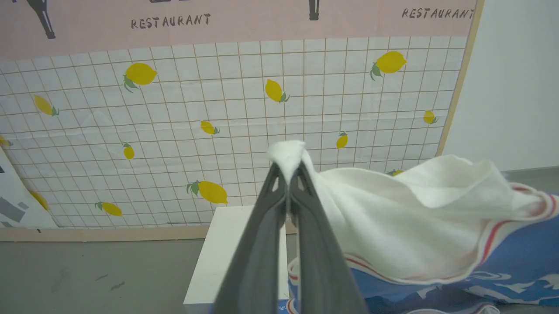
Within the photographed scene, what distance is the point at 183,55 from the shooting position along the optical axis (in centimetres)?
42.8

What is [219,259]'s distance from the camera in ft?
1.496

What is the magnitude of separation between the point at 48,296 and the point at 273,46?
0.841 meters

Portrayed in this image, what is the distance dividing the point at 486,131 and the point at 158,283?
112.1 cm

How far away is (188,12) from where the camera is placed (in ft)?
1.298

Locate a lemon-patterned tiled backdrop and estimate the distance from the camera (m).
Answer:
[218,109], 0.480 m

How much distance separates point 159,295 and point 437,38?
86.8 centimetres

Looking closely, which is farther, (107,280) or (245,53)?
(107,280)

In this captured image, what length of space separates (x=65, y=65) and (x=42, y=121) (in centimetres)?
16.3

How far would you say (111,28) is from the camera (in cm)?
40.0

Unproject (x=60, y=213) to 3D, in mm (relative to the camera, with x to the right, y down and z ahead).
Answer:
(-644, 189, 602)

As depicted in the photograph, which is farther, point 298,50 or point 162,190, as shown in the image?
point 162,190

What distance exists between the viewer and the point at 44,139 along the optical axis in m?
0.496

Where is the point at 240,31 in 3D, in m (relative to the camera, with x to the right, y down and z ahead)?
(-0.074, -0.230, 0.413)

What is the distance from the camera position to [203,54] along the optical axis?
429 millimetres

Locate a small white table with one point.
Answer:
[226,253]

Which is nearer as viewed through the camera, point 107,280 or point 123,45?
point 123,45

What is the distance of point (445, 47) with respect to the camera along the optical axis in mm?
436

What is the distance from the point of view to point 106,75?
0.437 metres
